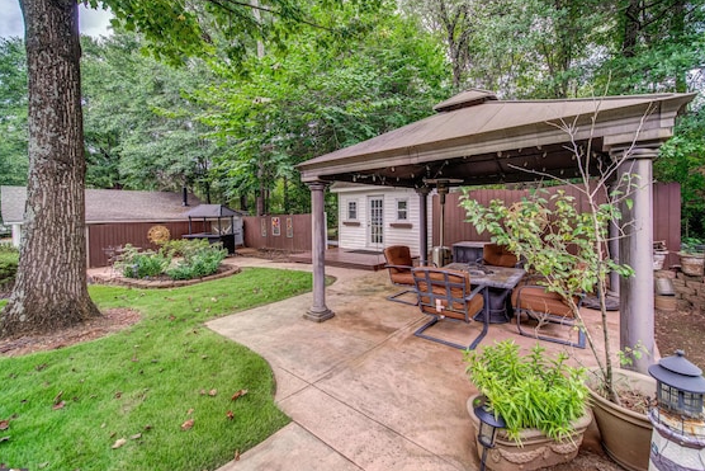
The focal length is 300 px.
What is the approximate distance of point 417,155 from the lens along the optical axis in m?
3.37

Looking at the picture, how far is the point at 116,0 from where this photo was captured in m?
4.53

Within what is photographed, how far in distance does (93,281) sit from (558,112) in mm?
10821

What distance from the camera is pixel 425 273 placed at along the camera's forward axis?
3710 millimetres

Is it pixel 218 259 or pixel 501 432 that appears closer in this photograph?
pixel 501 432

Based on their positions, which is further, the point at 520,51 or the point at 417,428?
the point at 520,51

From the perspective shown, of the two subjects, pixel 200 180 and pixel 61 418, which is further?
pixel 200 180

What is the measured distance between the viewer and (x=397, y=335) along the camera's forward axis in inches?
156

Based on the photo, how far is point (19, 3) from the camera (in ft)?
13.1

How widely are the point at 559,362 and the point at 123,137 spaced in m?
21.9

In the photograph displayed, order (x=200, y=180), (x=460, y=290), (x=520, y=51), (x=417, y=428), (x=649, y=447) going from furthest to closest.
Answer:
(x=200, y=180)
(x=520, y=51)
(x=460, y=290)
(x=417, y=428)
(x=649, y=447)

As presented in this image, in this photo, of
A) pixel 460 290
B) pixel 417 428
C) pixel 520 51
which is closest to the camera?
pixel 417 428

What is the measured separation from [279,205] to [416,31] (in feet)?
52.1

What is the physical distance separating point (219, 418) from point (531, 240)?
2802 millimetres

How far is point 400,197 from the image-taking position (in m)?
10.1

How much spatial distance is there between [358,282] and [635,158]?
18.5ft

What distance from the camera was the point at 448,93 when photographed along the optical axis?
1043 cm

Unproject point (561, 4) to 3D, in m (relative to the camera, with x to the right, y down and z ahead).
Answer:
(5.45, -6.04, 7.44)

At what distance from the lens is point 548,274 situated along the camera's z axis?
83.9 inches

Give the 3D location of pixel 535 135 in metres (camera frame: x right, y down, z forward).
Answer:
(1.61, -0.89, 2.56)

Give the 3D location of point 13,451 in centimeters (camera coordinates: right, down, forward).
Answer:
(-241, 153, 218)

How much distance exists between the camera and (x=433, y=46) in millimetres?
10182

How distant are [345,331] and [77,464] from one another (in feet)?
8.98
